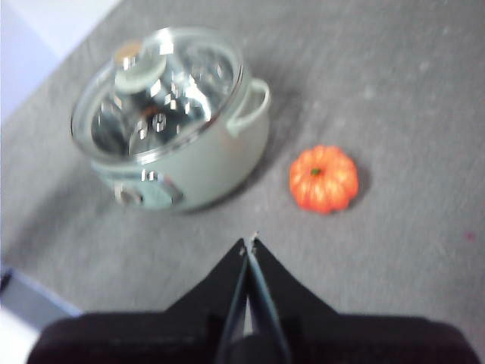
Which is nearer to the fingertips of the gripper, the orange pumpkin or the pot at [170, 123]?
the orange pumpkin
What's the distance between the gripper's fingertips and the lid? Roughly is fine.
45 centimetres
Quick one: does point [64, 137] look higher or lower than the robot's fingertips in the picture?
higher
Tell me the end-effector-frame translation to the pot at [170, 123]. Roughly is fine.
left 12 centimetres, down 4 centimetres, forward 42 centimetres
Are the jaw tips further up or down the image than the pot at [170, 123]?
down
